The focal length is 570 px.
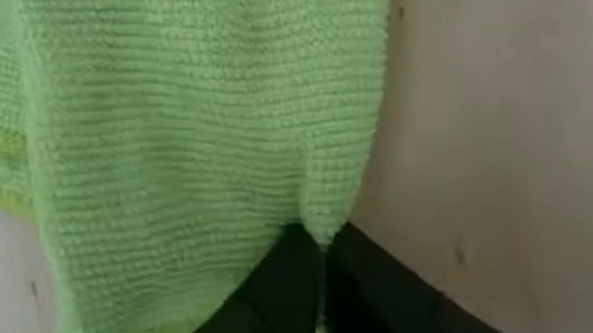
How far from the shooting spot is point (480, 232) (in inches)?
4.12

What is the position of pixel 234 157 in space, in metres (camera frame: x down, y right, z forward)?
(-0.002, -0.011, 0.102)

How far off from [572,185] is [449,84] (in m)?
0.027

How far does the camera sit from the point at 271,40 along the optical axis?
9.8cm

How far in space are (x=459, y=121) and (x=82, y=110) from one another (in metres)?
0.068

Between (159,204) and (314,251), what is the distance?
0.030 meters

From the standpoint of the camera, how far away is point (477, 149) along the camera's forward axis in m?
0.104

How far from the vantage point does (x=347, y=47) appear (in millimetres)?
97

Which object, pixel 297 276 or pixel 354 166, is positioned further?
pixel 354 166

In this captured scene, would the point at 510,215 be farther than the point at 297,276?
Yes

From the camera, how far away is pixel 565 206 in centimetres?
10.0

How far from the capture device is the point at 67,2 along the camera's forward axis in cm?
9.4

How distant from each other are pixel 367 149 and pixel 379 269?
1.02 inches

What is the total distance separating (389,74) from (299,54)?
2.0 cm

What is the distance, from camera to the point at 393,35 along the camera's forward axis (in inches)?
4.26

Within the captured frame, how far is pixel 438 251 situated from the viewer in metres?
0.107

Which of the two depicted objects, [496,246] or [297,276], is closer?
[297,276]

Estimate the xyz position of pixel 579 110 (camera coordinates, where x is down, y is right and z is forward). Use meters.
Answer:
(-0.010, 0.048, 0.099)

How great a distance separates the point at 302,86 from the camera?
98 millimetres

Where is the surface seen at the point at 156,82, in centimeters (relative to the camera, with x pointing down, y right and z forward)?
(-1.5, -2.5, 9.8)
